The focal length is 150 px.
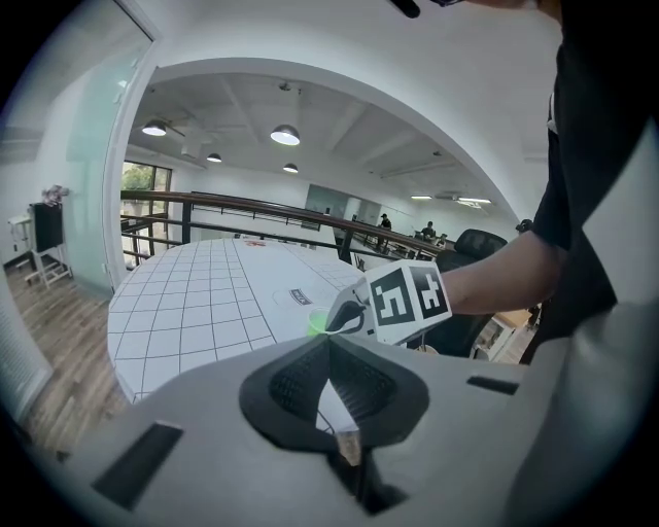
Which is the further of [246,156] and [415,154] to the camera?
[246,156]

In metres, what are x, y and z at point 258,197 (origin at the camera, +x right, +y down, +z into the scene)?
(-2.796, -2.526, 5.761)

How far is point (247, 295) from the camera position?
411 mm

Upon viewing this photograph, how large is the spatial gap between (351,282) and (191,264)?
2.142 ft

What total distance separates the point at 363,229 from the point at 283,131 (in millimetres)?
2224

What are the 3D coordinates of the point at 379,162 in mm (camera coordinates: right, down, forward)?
(2028, -3816, 5342)

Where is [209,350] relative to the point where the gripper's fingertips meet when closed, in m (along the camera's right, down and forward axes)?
(-0.229, 0.118, 0.113)

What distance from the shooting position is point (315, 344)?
94 millimetres

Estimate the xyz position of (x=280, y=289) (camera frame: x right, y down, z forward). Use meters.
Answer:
(-0.153, 0.100, 0.487)

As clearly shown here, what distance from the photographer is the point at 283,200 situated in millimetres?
6114

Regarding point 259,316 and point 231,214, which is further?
point 231,214

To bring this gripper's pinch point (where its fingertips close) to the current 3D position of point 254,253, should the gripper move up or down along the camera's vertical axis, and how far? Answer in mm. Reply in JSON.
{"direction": "up", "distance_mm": 80}

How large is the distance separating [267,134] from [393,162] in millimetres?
4612

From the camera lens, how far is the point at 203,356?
20.6 cm

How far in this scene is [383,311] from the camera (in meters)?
0.159

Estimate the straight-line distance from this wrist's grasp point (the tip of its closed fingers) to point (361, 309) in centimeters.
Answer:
12.4

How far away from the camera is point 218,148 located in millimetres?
4345

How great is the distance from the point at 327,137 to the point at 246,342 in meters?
5.943

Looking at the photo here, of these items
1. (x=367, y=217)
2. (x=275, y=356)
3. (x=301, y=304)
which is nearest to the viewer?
(x=275, y=356)

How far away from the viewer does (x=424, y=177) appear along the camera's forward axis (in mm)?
4947

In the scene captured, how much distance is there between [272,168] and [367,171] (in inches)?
157.90

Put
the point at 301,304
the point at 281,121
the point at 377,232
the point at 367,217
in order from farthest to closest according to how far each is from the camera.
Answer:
1. the point at 367,217
2. the point at 281,121
3. the point at 377,232
4. the point at 301,304

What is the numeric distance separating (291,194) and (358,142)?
3260 mm

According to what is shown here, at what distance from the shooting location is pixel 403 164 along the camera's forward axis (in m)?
4.811

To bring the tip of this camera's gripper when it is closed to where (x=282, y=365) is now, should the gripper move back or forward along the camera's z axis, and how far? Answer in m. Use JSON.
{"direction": "back", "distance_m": 0.046}

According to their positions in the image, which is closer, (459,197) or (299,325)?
(299,325)

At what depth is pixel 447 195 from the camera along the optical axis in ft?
16.160
